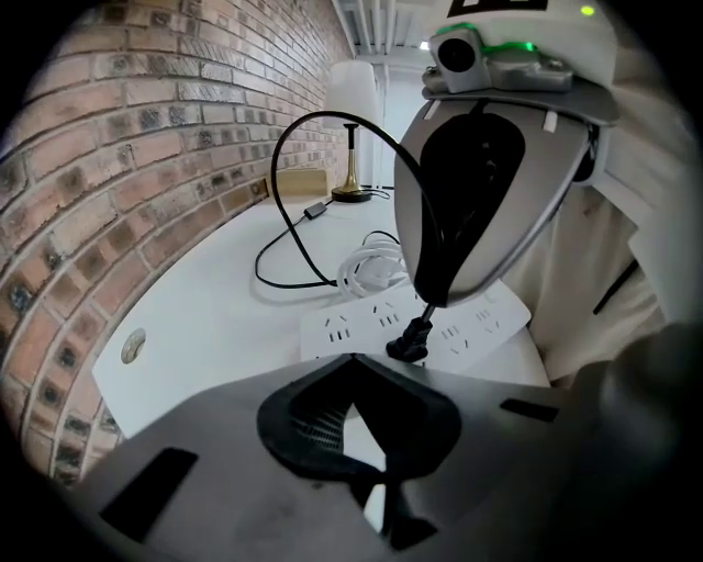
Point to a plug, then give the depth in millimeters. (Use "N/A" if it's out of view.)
(411,343), 119 mm

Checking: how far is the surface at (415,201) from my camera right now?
67 mm

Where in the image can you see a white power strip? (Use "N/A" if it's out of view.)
(361,324)

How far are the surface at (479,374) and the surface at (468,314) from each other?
57 mm

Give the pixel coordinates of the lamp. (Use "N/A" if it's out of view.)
(353,132)

